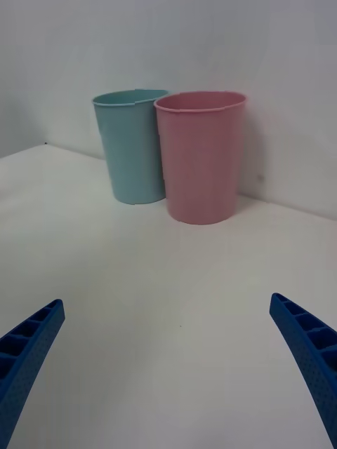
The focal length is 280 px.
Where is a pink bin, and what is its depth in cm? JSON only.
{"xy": [201, 145], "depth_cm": 45.8}
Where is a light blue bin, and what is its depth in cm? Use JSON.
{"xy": [128, 128], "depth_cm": 53.5}
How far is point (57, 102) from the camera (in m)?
0.898
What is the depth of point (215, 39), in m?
0.506
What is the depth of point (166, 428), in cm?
27.2
